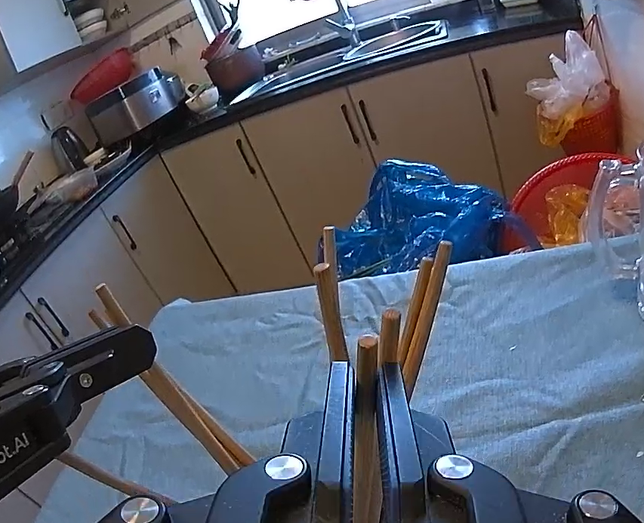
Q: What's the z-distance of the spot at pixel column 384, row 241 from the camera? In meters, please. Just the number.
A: 0.840
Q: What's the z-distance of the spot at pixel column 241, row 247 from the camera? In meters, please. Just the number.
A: 1.730
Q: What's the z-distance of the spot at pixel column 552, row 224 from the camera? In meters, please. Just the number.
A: 0.754
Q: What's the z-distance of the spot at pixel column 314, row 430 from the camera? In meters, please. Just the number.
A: 0.097
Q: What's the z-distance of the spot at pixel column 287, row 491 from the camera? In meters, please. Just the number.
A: 0.075
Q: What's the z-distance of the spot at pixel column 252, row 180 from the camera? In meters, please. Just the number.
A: 1.541
